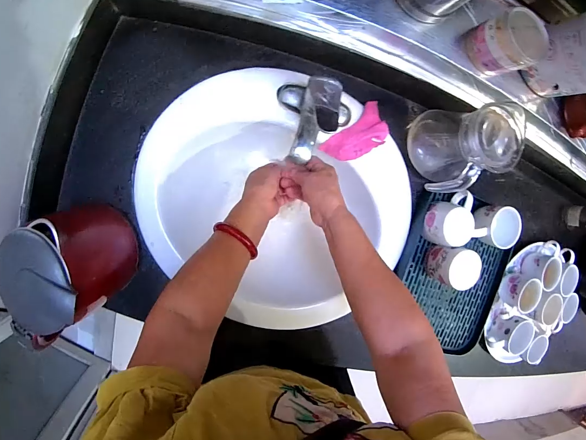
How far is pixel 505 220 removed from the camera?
50.9 cm

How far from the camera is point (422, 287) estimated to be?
58.9 cm

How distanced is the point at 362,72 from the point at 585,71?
1.219ft

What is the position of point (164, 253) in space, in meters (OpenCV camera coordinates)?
(-0.220, 0.058, 0.535)

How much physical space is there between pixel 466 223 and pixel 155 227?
0.52 metres

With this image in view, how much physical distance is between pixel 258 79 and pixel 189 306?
1.232ft

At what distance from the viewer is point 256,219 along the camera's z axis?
1.564ft

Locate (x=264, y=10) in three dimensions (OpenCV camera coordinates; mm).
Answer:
(-49, -310, 422)

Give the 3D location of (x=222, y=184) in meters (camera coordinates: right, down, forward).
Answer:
(-0.141, -0.069, 0.649)

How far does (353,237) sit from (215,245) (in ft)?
0.60

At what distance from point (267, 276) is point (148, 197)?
0.26 m

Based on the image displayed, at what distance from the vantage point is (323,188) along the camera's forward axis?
0.47 metres

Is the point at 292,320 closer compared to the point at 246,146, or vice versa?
the point at 292,320

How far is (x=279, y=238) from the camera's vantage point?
641 mm

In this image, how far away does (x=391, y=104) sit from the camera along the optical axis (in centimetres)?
55.2

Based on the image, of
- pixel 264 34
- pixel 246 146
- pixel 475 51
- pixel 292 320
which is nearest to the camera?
pixel 475 51

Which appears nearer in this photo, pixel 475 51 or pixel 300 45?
pixel 475 51

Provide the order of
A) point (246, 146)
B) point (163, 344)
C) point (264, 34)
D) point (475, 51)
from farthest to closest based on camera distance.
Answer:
point (246, 146)
point (264, 34)
point (475, 51)
point (163, 344)

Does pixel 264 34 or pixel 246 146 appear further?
pixel 246 146

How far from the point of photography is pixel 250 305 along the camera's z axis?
0.57m

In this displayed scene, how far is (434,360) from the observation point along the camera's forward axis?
1.008ft

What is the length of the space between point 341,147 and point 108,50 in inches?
18.27

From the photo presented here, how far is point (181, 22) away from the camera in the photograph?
19.17 inches
